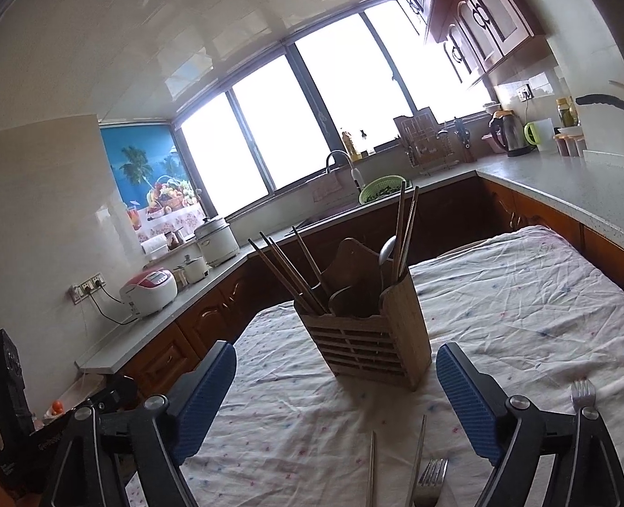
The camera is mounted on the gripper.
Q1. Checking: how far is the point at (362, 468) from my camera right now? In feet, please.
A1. 0.7 feet

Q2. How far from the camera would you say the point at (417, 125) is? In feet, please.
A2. 5.1 feet

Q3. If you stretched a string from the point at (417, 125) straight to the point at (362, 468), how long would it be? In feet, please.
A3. 5.8 feet

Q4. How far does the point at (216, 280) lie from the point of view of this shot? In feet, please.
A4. 4.8 feet

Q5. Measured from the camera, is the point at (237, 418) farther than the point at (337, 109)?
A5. no

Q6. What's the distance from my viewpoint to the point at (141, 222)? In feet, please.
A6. 6.1 feet

